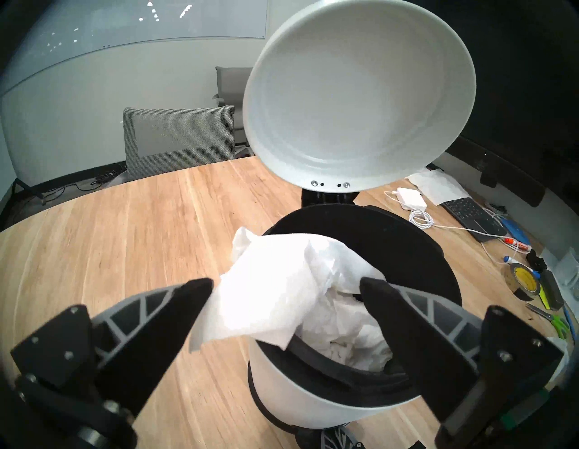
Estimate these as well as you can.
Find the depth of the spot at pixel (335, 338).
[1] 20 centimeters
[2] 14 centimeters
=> [1] 20 centimeters
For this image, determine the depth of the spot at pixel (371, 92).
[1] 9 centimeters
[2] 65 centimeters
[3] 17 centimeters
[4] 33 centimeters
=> [3] 17 centimeters
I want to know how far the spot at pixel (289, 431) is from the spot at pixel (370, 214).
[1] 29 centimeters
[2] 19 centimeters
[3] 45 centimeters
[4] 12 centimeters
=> [1] 29 centimeters
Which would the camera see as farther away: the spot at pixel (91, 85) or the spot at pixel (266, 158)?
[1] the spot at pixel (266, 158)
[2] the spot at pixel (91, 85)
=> [2] the spot at pixel (91, 85)
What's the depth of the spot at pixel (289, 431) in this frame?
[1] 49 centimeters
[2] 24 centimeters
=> [2] 24 centimeters
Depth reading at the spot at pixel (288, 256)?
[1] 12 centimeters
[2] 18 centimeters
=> [1] 12 centimeters
